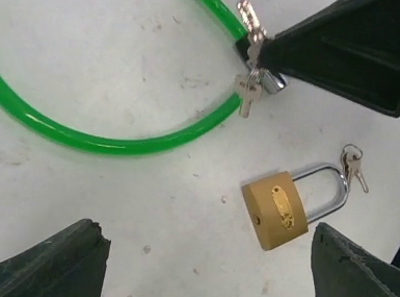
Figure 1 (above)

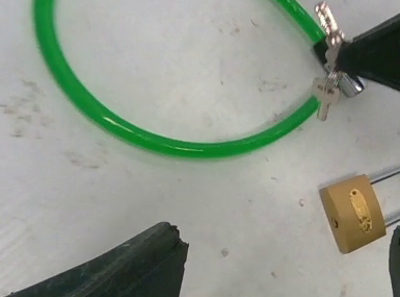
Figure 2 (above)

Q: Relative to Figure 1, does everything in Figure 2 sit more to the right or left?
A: right
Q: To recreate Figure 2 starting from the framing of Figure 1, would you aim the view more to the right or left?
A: left
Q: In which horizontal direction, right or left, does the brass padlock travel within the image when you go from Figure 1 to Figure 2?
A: right
